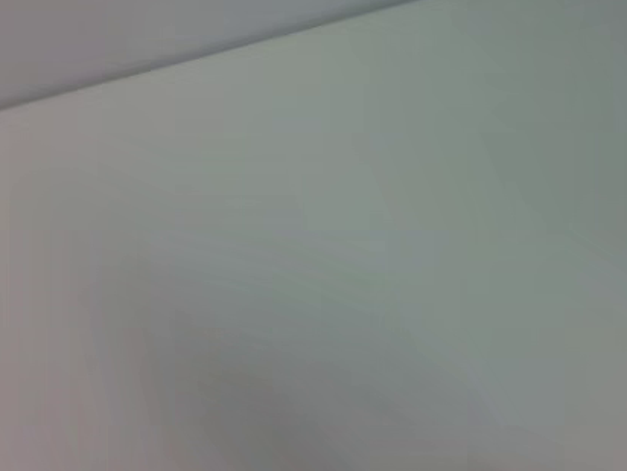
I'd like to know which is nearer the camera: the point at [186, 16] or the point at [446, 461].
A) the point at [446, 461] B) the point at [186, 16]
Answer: A
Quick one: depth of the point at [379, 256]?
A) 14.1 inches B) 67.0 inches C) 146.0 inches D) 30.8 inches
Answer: A
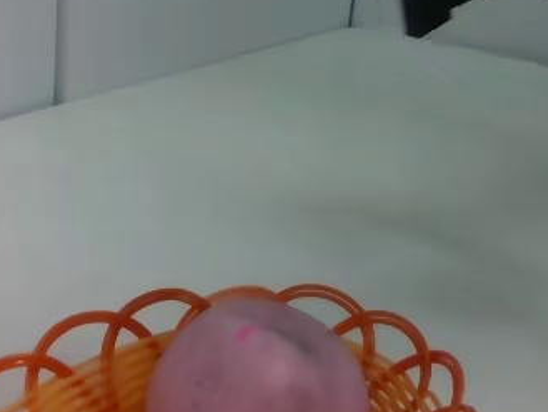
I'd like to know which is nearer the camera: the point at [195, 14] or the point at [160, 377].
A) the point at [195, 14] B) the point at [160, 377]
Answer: B
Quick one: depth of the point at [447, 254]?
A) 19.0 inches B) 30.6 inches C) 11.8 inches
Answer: A
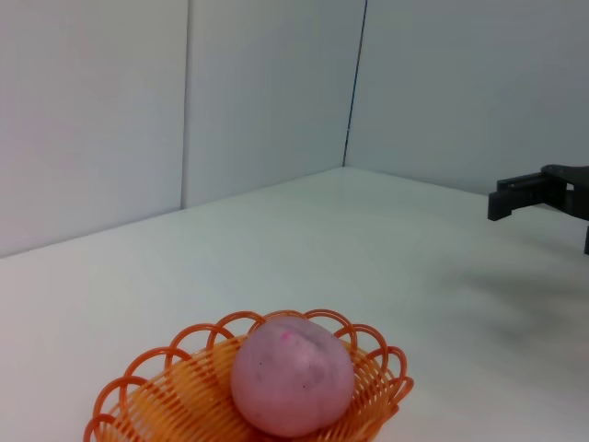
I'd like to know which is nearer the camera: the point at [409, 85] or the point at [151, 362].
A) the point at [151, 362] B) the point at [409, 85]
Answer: A
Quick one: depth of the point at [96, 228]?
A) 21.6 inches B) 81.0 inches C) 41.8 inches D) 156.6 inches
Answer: A
